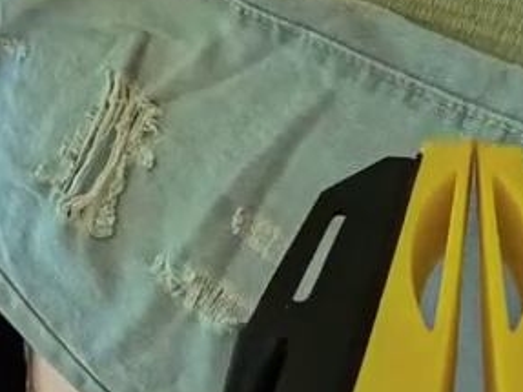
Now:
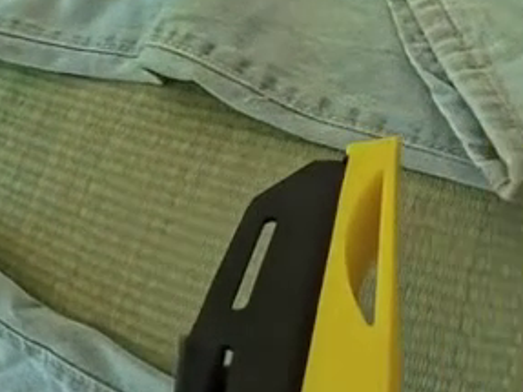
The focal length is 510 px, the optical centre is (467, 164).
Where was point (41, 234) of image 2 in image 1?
out of view
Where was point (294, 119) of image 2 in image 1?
out of view
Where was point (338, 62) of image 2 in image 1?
out of view
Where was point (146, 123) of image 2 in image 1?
out of view
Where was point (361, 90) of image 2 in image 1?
out of view
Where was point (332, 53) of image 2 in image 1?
out of view
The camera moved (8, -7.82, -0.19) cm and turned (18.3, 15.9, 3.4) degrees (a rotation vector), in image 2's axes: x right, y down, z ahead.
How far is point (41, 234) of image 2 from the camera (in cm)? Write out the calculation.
Match in image 1: out of view, so can't triangulate
Depth by eye ≈ 22.3 cm
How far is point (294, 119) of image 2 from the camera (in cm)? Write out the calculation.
Match in image 1: out of view, so can't triangulate
Depth by eye ≈ 24.4 cm
